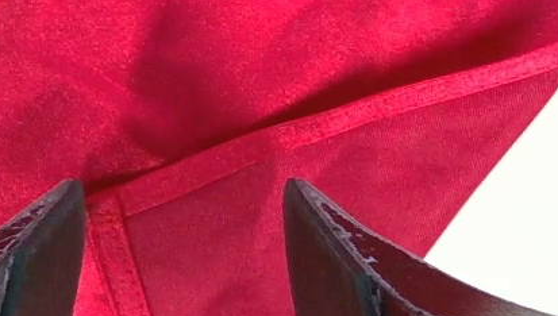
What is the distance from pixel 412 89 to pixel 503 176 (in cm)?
4.1

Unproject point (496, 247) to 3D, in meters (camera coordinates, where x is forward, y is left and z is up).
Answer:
(0.190, -0.065, -0.027)

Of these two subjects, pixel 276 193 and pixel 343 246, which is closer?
pixel 343 246

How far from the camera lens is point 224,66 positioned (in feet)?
0.492

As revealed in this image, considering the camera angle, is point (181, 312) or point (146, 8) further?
point (181, 312)

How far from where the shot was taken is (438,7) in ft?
0.527

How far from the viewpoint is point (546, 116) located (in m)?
0.180

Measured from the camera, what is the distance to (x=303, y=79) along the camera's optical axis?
0.157 meters

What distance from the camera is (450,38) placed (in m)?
0.164

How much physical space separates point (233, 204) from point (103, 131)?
0.041 meters

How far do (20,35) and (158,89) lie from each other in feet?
0.120

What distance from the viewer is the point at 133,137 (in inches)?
5.88

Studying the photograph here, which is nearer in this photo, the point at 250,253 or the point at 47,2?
the point at 47,2

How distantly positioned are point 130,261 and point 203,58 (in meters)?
0.059

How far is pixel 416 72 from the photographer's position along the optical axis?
0.165 meters

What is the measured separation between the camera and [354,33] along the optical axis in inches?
6.17

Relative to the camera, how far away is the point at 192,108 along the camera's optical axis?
151 mm

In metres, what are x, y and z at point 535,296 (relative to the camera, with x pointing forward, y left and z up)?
(0.199, -0.079, -0.043)

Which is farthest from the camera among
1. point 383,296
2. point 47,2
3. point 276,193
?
point 276,193

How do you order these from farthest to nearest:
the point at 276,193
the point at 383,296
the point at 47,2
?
the point at 276,193 → the point at 47,2 → the point at 383,296

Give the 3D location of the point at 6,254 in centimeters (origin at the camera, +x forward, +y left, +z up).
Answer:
(8.9, 4.3, -1.5)

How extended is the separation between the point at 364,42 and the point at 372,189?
4.2cm

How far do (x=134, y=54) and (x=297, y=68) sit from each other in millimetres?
43
